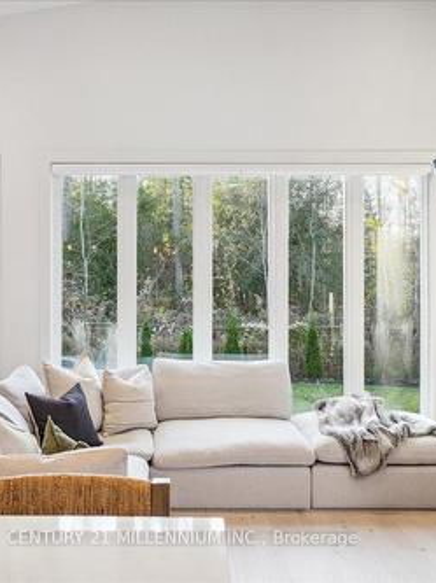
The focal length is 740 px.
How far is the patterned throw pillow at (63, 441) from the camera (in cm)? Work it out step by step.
Edges: (40, 445), (88, 445)
Real span ≈ 22.4 cm
Span in pixels = 88 − 40 = 48 px
Depth = focal length × real span ÷ span in pixels = 740 × 22.4 ÷ 48 = 345.3 cm
